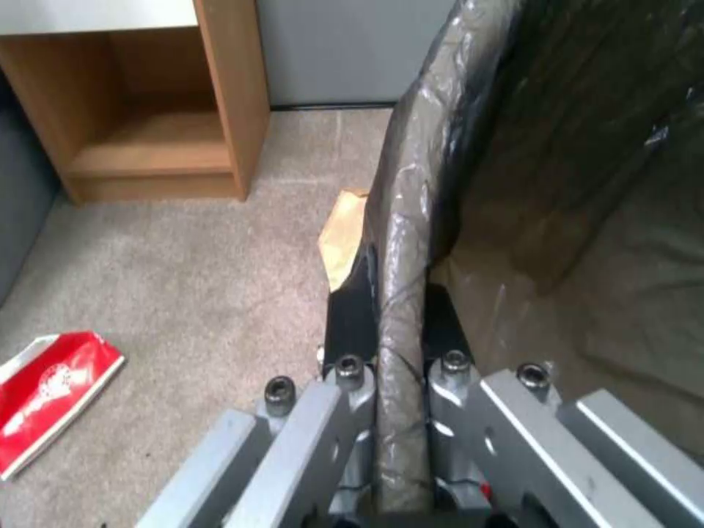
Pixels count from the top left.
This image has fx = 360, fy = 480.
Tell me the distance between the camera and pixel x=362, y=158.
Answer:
Pixel x=362, y=158 sits about 874 mm away.
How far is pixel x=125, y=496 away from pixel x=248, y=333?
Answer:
It comes to 238 mm.
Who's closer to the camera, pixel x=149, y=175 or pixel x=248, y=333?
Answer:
That would be pixel x=248, y=333.
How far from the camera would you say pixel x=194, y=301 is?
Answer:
I'd say 655 mm.
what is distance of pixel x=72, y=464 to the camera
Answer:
Roughly 506 mm from the viewpoint.
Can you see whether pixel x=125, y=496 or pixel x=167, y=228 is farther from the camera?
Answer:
Pixel x=167, y=228 is further.
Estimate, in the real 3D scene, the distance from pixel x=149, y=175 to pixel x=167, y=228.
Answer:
My estimate is 118 mm.
